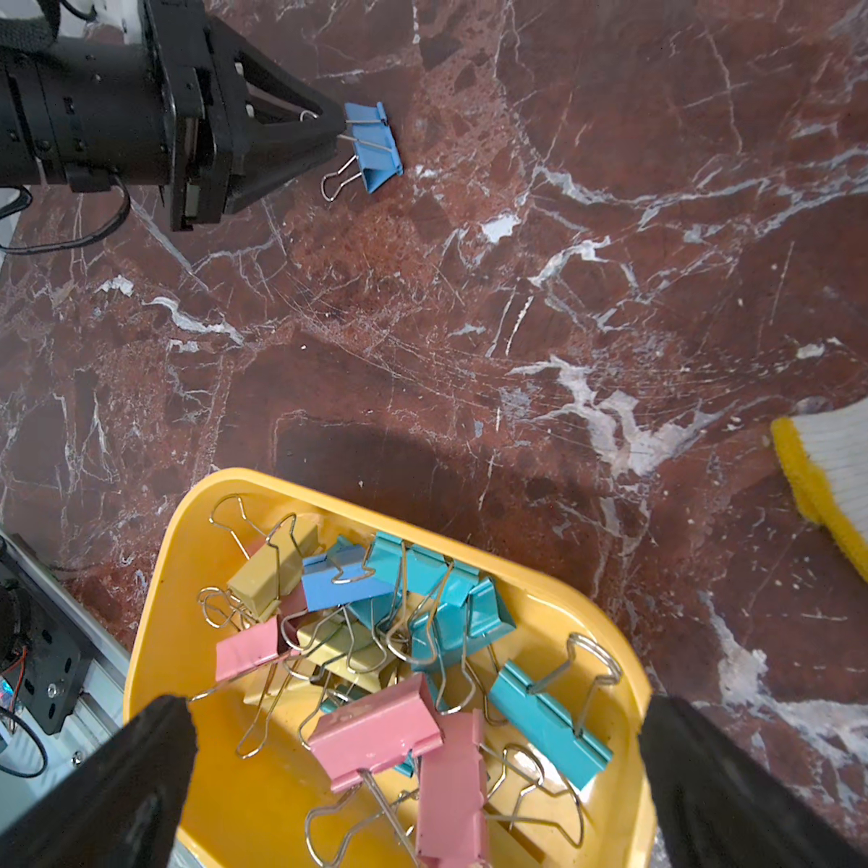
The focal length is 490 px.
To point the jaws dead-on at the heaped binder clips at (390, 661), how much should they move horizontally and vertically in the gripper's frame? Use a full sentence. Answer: To center the heaped binder clips at (390, 661) on the tool axis, the gripper moves 1.4 cm left and 11.4 cm down.
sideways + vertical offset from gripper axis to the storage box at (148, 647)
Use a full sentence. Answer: In the tool frame, pointing the fingers straight at the storage box at (148, 647) calls for a shift of 14.5 cm left and 12.4 cm down.
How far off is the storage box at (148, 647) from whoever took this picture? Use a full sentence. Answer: Seen from the camera, the storage box at (148, 647) lies at a depth of 26.3 cm.
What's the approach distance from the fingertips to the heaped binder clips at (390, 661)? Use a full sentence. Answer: The heaped binder clips at (390, 661) lie ahead of the gripper tips, along the gripper axis, by 10.8 cm.
